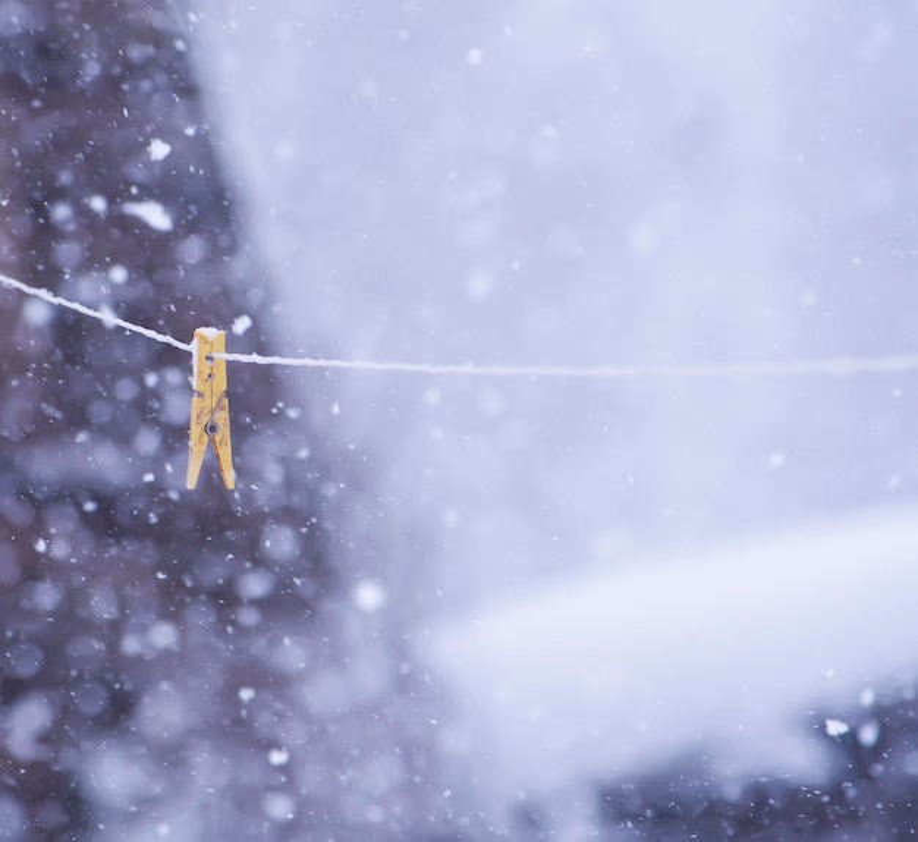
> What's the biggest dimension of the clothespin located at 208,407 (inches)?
2.8
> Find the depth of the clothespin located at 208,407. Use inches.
25.6
